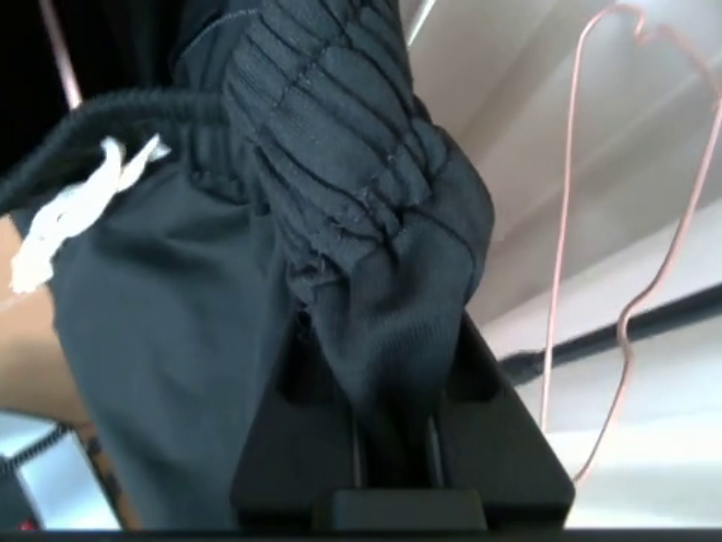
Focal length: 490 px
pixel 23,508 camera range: 756mm
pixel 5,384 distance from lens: 1008mm
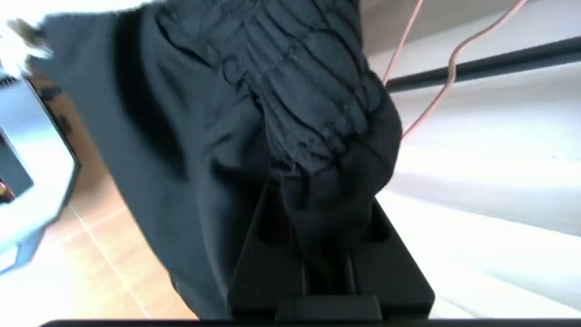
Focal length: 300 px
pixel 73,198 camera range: 943mm
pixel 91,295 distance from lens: 1007mm
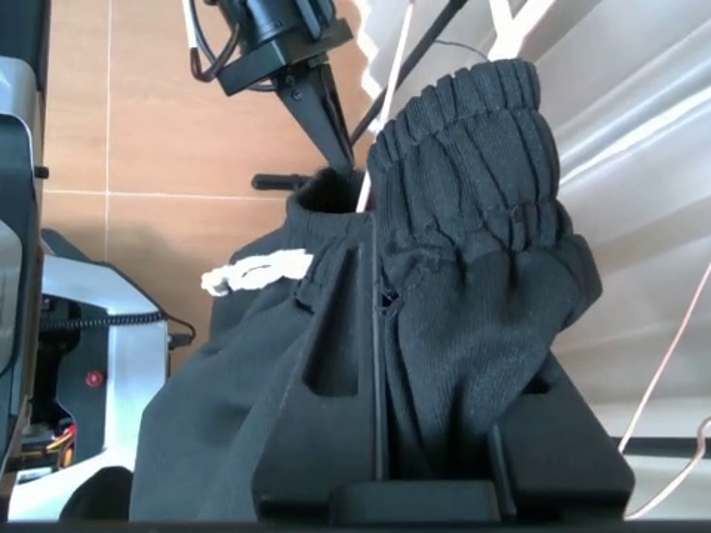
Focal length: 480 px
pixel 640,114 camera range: 536mm
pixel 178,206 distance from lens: 1269mm
